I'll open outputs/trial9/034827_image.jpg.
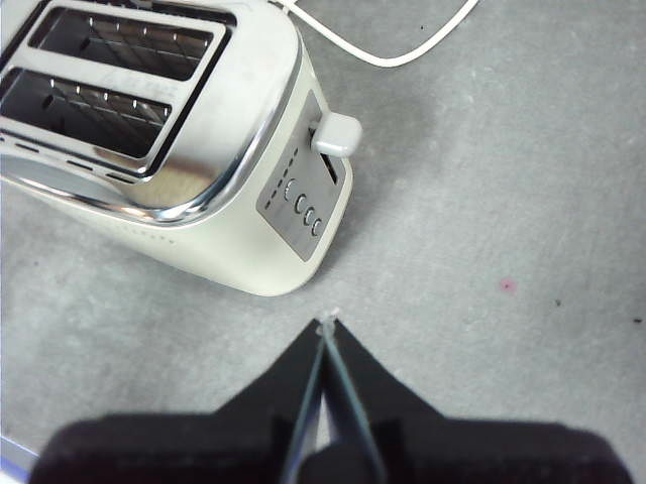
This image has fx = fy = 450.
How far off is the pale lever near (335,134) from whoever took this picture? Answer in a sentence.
Relative to the camera, the pale lever near (335,134) sits at a depth of 0.284m.
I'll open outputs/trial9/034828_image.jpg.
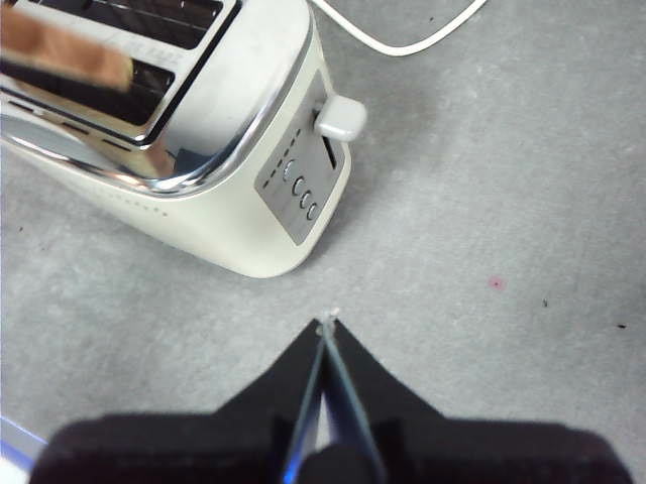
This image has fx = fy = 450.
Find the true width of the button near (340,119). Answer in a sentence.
The button near (340,119) is approximately 0.030m in width.
